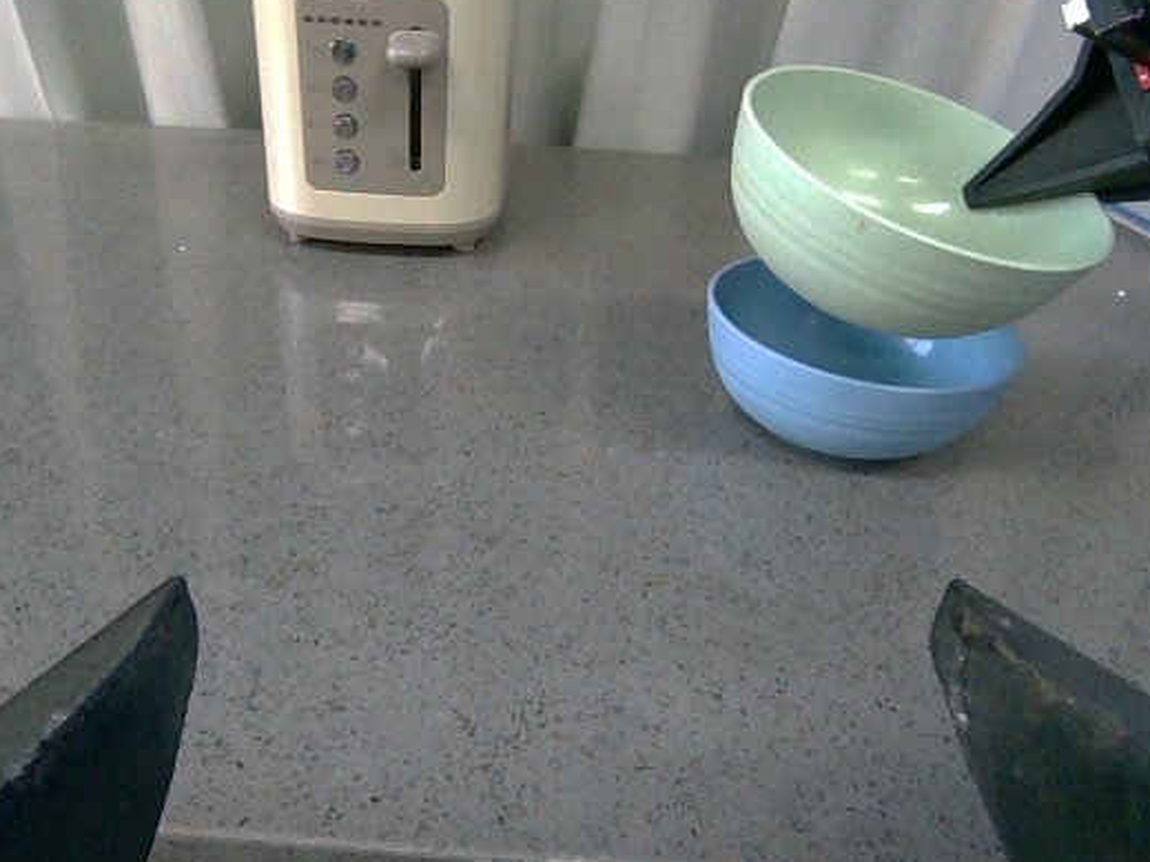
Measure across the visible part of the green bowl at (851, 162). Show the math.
True size ≈ 12.6 cm
Opposite edges: (735, 156), (1084, 272)
Size in the image = √((1084 − 735)² + (272 − 156)²) = 368 px
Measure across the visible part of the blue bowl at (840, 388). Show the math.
True size ≈ 11.3 cm
Opposite edges: (710, 335), (991, 409)
Size in the image = √((991 − 710)² + (409 − 335)²) = 291 px
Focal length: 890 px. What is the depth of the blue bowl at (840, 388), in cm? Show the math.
Distance from the camera = focal length × true size / size in the image = 890 × 11.3 / 291 = 34.6 cm
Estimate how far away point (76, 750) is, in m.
0.074
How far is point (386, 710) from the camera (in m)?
0.268
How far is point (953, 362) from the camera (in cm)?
40.6
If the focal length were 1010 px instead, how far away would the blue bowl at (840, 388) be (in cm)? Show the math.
Distance from the camera = focal length × true size / size in the image = 1010 × 11.3 / 291 = 39.2 cm
